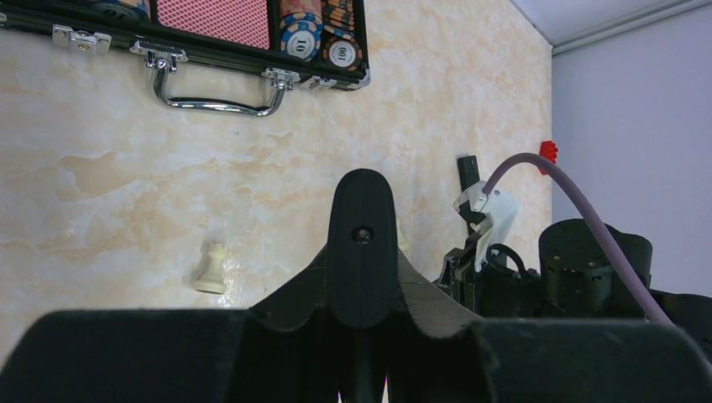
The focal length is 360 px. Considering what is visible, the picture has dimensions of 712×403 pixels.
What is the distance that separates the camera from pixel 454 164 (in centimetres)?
53.2

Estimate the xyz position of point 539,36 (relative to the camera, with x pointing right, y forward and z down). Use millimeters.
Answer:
(383, 776, -356)

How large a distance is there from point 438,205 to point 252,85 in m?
0.291

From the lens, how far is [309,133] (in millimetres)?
365

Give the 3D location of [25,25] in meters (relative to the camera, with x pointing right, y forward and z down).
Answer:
(-0.195, 0.208, -0.102)

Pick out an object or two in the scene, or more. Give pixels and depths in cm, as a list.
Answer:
- remote [361,252]: 8.1 cm
- table [212,269]: 28.3 cm

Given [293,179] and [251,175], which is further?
[293,179]

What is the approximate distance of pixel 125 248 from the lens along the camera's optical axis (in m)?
0.256

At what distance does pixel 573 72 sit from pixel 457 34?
1.446 feet

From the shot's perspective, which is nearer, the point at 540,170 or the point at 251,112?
the point at 251,112

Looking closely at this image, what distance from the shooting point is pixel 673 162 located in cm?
67.2

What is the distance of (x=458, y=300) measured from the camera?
35.7cm

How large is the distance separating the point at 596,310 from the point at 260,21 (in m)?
0.353

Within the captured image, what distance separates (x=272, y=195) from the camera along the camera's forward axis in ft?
1.098

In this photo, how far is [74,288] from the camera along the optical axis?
235 millimetres

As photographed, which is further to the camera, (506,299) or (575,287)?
(506,299)

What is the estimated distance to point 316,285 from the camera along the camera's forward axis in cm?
8.7

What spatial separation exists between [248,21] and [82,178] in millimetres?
176
